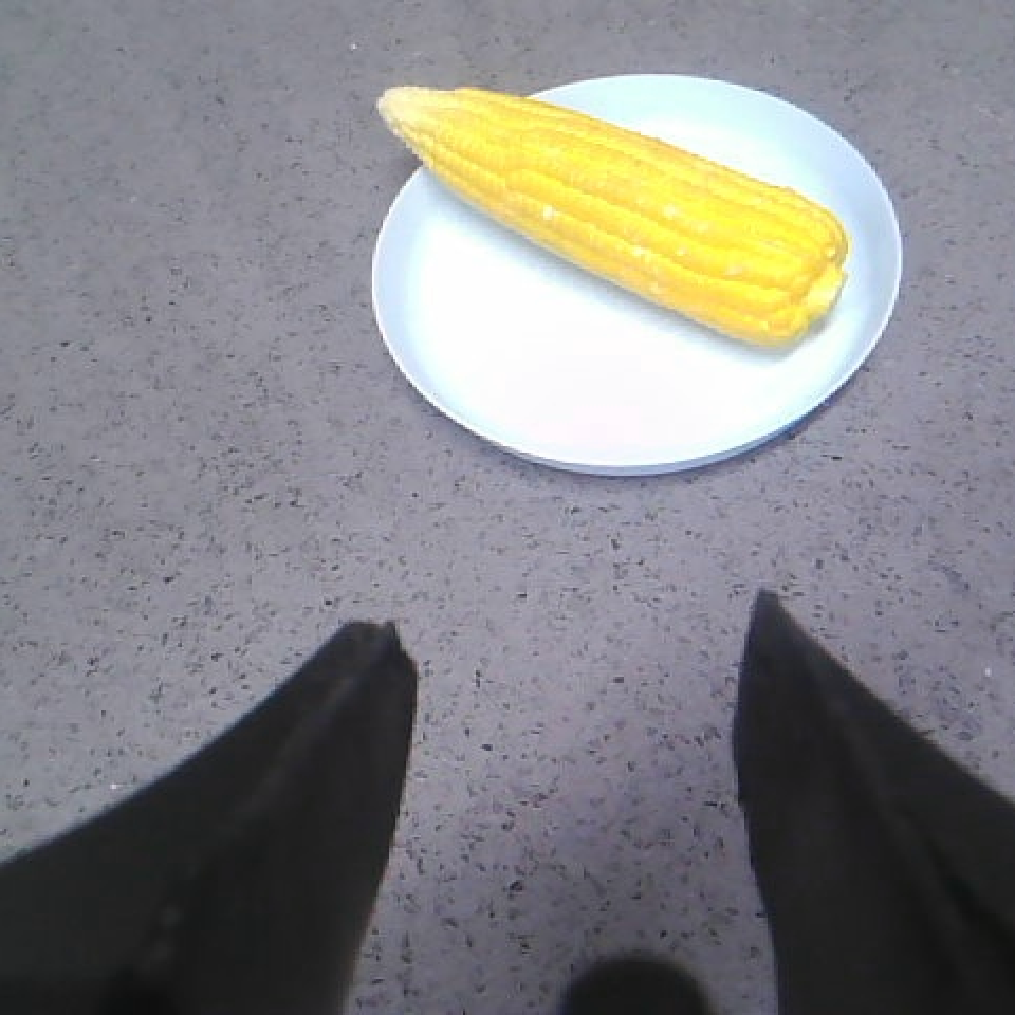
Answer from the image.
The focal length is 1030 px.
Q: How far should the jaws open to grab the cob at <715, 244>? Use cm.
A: 4.8 cm
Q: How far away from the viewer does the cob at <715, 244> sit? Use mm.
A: 329 mm
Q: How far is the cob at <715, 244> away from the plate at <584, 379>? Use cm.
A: 6.3 cm
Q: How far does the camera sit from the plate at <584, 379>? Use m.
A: 0.353 m
